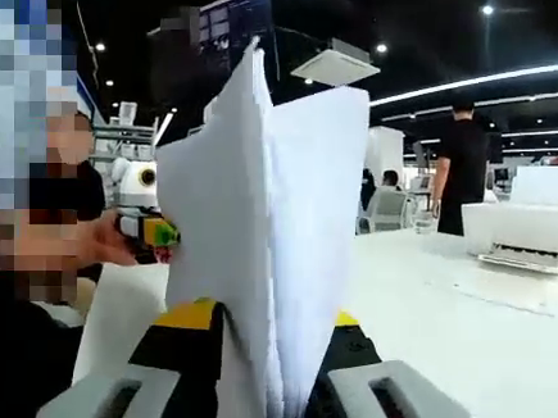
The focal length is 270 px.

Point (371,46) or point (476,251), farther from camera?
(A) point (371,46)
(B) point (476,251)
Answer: A
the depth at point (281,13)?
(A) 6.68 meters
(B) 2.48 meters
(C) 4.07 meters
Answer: B
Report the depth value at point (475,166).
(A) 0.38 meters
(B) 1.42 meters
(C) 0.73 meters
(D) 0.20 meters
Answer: B
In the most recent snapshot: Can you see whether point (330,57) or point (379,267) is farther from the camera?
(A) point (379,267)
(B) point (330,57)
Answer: B
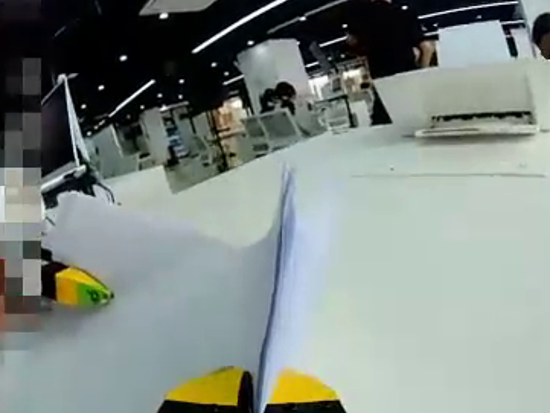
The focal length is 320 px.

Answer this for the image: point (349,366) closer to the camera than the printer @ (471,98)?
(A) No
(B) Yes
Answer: B
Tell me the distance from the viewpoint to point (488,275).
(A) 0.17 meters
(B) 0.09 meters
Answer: A
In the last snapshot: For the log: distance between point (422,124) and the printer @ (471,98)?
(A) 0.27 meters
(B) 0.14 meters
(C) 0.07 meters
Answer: B
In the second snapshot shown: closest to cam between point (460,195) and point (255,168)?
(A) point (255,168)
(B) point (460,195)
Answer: B
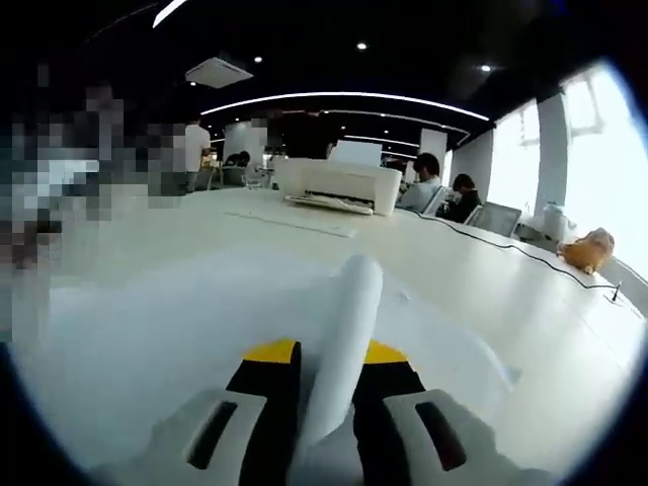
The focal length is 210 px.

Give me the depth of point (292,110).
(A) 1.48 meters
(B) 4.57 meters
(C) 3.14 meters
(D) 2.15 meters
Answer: B
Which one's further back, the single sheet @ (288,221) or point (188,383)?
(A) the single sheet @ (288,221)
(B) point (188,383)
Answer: A
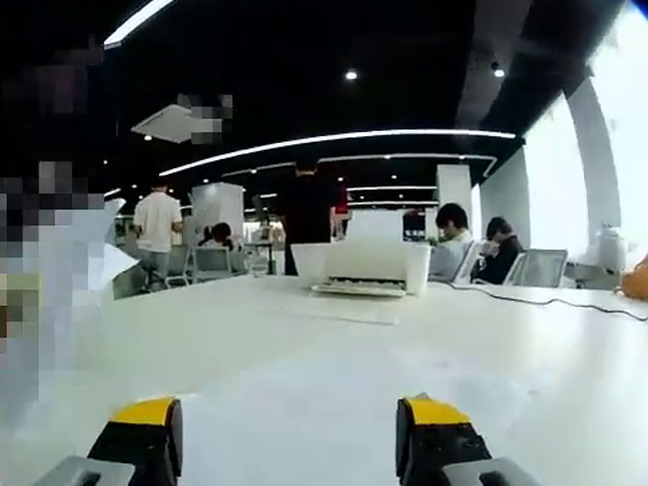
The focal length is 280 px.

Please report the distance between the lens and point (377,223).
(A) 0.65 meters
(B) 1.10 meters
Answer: B
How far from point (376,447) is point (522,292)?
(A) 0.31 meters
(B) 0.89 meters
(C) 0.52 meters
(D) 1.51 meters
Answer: B
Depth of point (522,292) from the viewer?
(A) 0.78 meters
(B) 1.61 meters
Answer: A
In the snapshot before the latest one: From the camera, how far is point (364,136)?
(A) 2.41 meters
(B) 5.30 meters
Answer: B
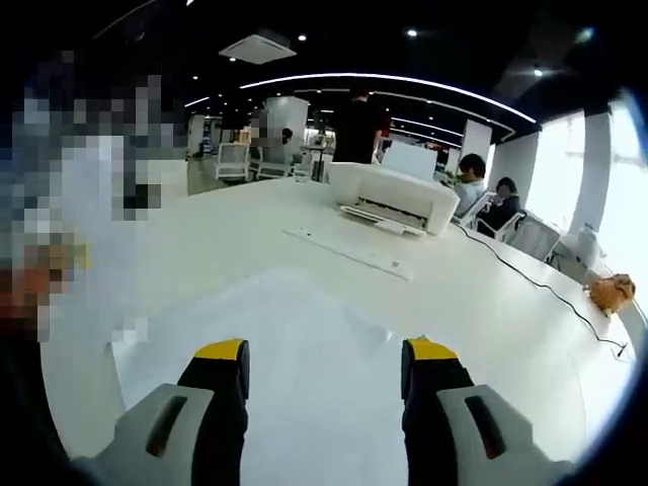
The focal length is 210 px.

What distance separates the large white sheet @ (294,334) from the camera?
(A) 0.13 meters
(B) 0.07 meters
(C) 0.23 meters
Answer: C
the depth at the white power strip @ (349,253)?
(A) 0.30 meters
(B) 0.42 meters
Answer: B
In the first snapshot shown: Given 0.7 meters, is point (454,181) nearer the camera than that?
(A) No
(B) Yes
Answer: A
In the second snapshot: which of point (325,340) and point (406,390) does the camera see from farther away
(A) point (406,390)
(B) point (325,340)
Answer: B
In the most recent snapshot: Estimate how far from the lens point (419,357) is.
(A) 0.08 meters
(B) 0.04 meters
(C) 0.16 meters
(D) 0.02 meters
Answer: A
